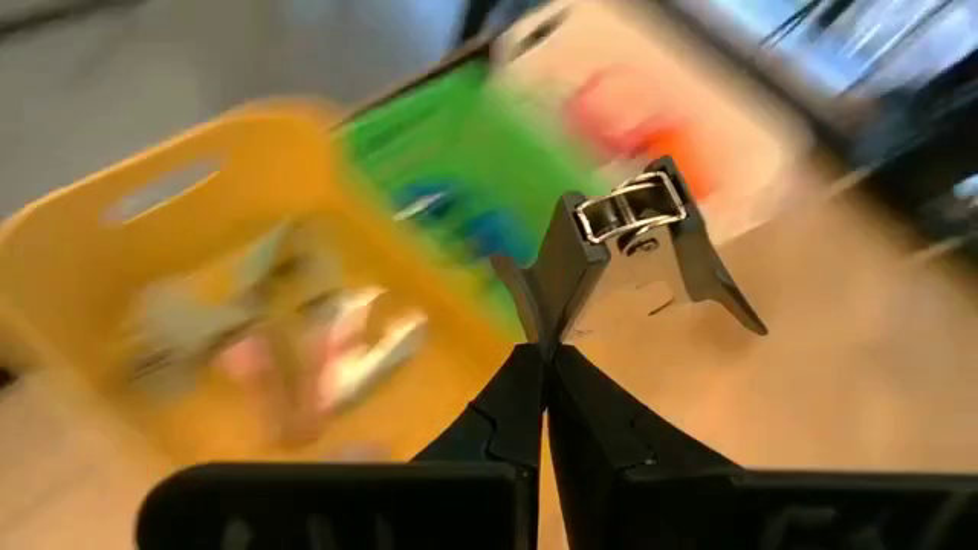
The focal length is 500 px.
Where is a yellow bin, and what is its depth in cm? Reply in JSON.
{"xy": [83, 254], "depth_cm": 19.8}
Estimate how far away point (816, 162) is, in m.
0.509
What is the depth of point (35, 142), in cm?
112.3
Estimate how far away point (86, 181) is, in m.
0.188
